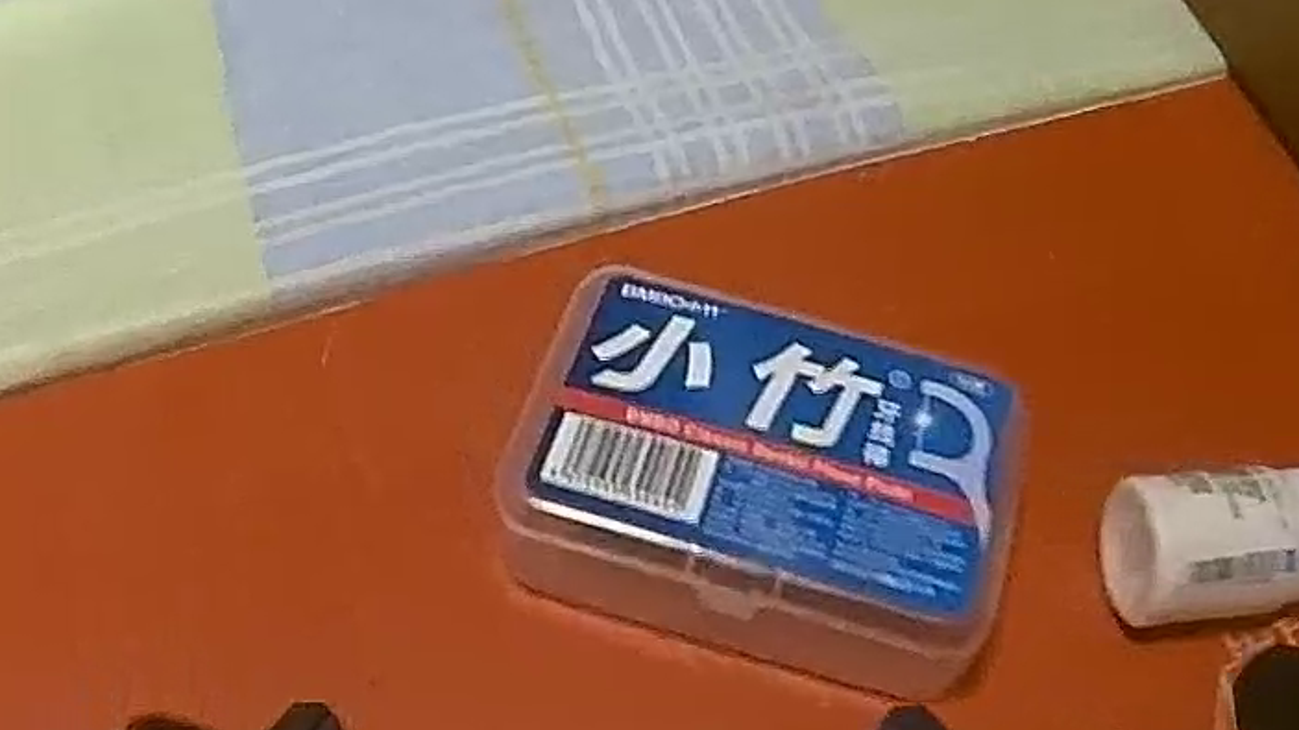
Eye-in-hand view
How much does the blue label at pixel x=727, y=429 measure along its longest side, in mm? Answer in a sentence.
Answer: The physical length of the blue label at pixel x=727, y=429 comes to roughly 77 mm.
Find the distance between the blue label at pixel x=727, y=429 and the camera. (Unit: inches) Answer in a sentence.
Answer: Measured from the camera, the blue label at pixel x=727, y=429 is 8.9 in away.
